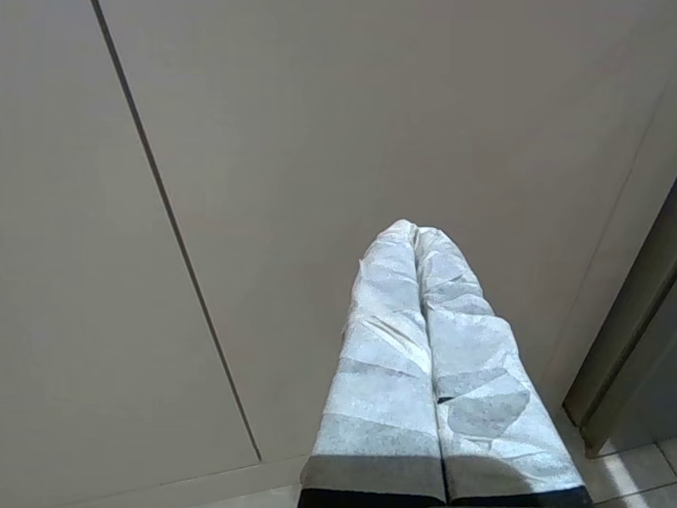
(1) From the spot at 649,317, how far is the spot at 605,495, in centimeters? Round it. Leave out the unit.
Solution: 37
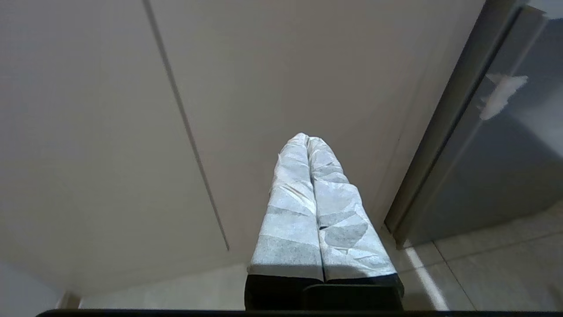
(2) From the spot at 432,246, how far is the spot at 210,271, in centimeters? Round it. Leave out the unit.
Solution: 73
